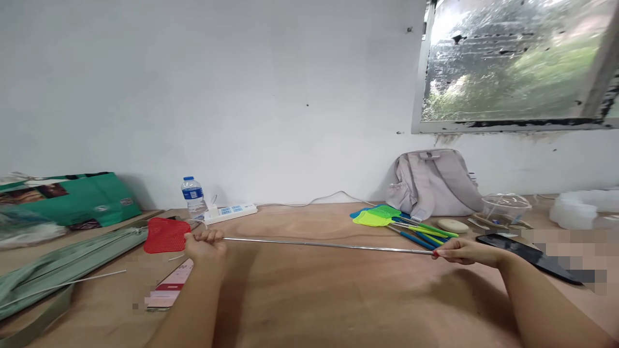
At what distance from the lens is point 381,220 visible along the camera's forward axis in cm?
55.5

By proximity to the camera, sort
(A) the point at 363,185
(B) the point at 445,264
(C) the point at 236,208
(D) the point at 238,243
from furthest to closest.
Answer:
1. (A) the point at 363,185
2. (C) the point at 236,208
3. (D) the point at 238,243
4. (B) the point at 445,264

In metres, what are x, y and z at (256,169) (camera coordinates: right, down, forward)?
(-0.265, -0.037, 0.715)

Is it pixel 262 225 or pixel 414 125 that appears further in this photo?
pixel 414 125

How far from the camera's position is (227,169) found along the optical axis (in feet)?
2.378

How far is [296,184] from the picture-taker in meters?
0.744

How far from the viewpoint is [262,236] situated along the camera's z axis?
19.48 inches

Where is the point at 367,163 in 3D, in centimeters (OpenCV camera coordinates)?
(25.2, -7.5, 73.1)

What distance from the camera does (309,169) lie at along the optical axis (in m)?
0.725

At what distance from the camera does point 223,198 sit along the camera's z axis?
0.768m

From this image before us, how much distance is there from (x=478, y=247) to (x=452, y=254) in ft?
0.178

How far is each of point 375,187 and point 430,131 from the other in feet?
1.513

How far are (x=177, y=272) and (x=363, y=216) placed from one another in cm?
57.4

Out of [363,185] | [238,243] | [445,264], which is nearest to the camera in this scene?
[445,264]

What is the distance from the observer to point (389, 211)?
1.987 ft

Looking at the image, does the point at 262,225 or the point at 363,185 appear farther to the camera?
the point at 363,185

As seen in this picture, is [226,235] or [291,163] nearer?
[226,235]

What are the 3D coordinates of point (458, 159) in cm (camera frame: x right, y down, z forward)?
(60.1, -8.7, 64.1)

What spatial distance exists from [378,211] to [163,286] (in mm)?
653

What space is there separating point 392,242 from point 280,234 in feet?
1.117

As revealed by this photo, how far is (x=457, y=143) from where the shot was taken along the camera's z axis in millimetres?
744

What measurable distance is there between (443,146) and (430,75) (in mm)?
424

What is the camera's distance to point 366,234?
49.2 cm
